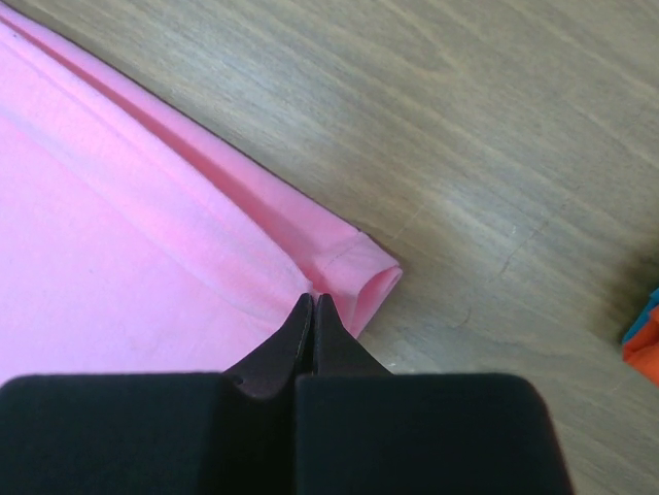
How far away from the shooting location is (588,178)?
0.168m

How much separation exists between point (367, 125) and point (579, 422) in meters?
0.168

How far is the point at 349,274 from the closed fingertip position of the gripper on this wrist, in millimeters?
37

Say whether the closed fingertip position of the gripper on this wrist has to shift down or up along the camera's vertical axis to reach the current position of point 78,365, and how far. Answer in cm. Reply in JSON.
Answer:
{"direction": "down", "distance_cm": 4.3}

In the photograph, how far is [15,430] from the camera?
0.105ft

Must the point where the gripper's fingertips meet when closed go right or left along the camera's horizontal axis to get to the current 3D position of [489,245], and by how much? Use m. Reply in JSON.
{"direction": "right", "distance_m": 0.075}

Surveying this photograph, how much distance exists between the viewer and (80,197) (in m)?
0.198

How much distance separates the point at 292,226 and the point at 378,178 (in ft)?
0.143

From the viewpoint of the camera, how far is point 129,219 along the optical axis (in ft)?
0.643

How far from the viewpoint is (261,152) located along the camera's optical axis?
0.186 meters

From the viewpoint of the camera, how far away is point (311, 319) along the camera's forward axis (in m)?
0.120

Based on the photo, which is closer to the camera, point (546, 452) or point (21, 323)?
point (546, 452)

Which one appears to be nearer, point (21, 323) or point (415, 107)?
point (415, 107)

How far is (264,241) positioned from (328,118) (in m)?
0.062

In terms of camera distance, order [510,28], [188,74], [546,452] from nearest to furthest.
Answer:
1. [546,452]
2. [510,28]
3. [188,74]

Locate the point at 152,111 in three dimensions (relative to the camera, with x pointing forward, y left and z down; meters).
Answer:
(0.185, 0.082, -0.063)

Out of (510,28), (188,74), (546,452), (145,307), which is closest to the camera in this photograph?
(546,452)

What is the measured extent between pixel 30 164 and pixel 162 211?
0.072 m

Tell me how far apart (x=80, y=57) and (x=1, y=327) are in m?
0.149

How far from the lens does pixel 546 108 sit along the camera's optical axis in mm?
165

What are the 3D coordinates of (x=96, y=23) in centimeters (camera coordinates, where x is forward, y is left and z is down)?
(18.6, 10.9, -10.5)

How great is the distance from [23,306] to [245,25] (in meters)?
0.184

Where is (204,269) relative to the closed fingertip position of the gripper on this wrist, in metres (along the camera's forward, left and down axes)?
(0.045, 0.055, -0.010)

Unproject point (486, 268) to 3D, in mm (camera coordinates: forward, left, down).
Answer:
(182, -69, 8)

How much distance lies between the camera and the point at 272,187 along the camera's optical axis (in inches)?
7.24

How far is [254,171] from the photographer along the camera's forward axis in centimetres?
18.4

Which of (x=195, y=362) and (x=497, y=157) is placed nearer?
(x=497, y=157)
